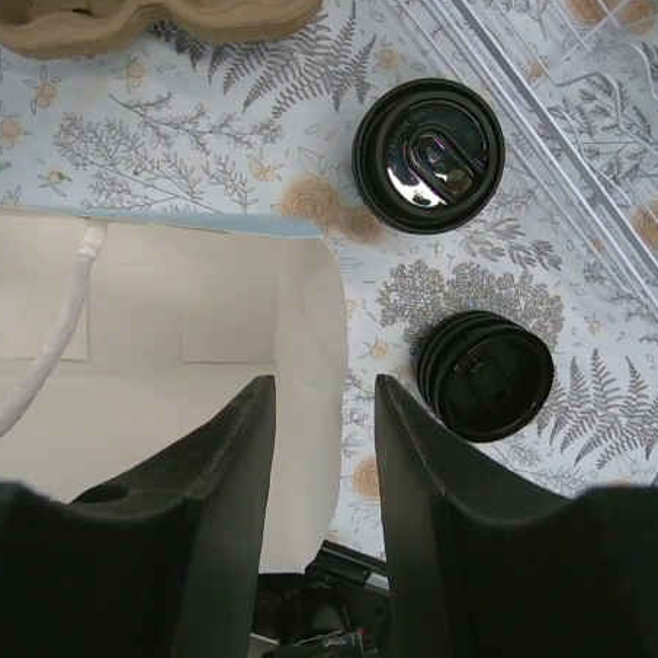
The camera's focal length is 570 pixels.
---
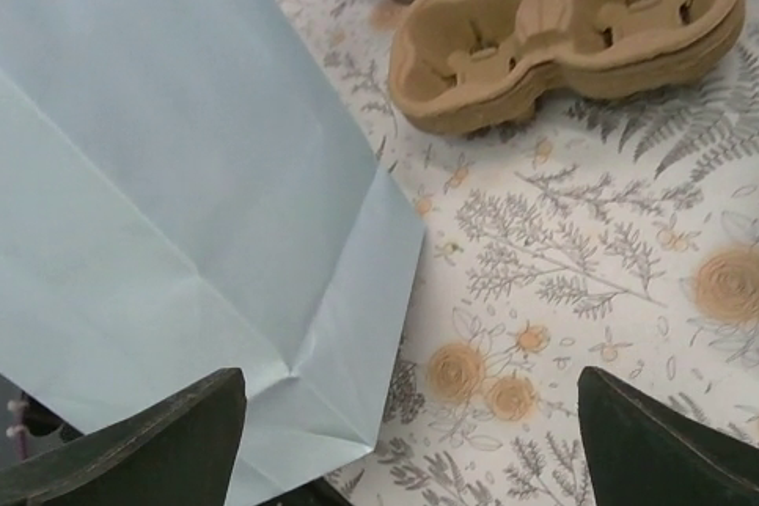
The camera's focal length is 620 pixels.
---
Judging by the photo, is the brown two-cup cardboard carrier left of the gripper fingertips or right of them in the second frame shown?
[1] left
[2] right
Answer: [2] right
